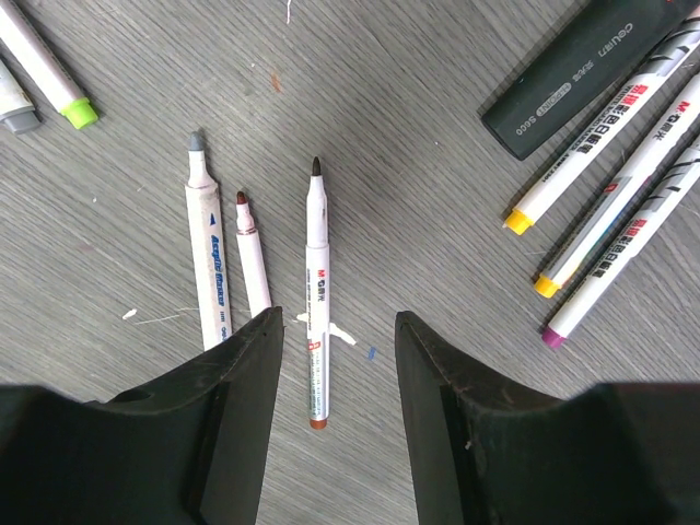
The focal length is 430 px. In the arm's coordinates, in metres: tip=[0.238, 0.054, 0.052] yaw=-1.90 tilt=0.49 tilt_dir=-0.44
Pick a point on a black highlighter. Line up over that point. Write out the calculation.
Black highlighter: at (610, 35)
Where the gripper would land: (333, 270)
Gap right in the picture ~ 0.094 m
Gap up in the picture ~ 0.091 m
Picture right, in the arm's axes = (cos(yaw), sin(yaw)) = (cos(-1.90), sin(-1.90)) = (-0.323, -0.946)
Picture up, in the arm's axes = (-sin(yaw), cos(yaw)) = (0.946, -0.323)
Move = gap right * picture right + gap up * picture up = 0.094 * (-0.323, -0.946) + 0.091 * (0.946, -0.323) = (0.056, -0.118) m
New position = tip + move = (0.238, 0.054) + (0.056, -0.118) = (0.294, -0.064) m
Distance to move = sqrt(0.056**2 + (-0.118)**2) = 0.131 m
Lined up before the move (within 0.02 m)? 0.131 >= 0.02, so no
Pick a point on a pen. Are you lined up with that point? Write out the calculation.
Pen: at (317, 207)
Where the gripper would land: (333, 270)
Gap right in the picture ~ -0.006 m
Gap up in the picture ~ 0.031 m
Picture right, in the arm's axes = (cos(yaw), sin(yaw)) = (cos(-1.90), sin(-1.90)) = (-0.323, -0.946)
Picture up, in the arm's axes = (-sin(yaw), cos(yaw)) = (0.946, -0.323)
Move = gap right * picture right + gap up * picture up = -0.006 * (-0.323, -0.946) + 0.031 * (0.946, -0.323) = (0.031, -0.004) m
New position = tip + move = (0.238, 0.054) + (0.031, -0.004) = (0.269, 0.050) m
Distance to move = sqrt(0.031**2 + (-0.004)**2) = 0.031 m
Lined up (within 0.02 m)? 0.031 >= 0.02, so no
